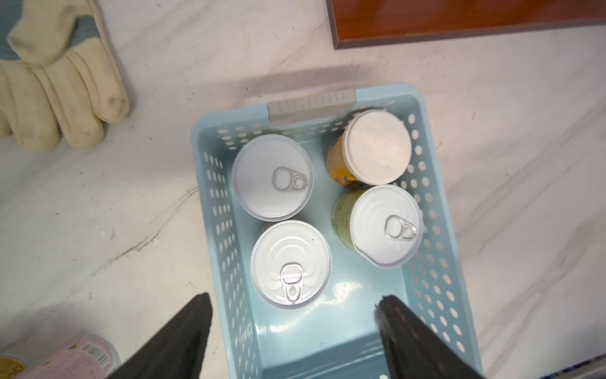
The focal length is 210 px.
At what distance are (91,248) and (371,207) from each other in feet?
0.99

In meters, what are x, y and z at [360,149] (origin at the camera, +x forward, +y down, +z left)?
(0.193, -0.031, -0.057)

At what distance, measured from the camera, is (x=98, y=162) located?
23.7 centimetres

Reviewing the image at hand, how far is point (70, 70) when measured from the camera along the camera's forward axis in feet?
0.74

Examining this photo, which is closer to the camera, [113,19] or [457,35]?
[113,19]

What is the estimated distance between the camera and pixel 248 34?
265mm

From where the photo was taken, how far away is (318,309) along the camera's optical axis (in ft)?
0.84

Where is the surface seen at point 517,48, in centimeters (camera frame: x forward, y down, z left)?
(31.4, -19.1, -32.4)

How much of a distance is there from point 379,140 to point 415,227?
9.0 cm

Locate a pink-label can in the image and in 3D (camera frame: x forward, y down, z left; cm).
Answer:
(290, 262), at (19.6, 6.5, 0.7)

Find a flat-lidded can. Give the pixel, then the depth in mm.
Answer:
(379, 146), 196 mm

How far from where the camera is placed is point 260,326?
0.24 meters

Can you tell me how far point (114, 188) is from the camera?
0.24 metres

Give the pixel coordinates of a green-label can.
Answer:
(387,224)

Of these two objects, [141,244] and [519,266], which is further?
[519,266]

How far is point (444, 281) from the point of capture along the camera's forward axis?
0.680 feet

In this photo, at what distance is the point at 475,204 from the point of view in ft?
0.96

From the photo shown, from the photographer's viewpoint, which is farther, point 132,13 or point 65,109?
point 132,13

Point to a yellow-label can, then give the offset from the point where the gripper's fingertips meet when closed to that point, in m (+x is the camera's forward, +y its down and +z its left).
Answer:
(272, 177), offset (0.102, -0.059, 0.024)

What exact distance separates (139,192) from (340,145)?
0.23m

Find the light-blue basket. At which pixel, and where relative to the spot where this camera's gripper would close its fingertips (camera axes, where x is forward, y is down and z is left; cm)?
[222,226], offset (10.3, -1.6, 7.0)

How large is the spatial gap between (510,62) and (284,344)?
477mm
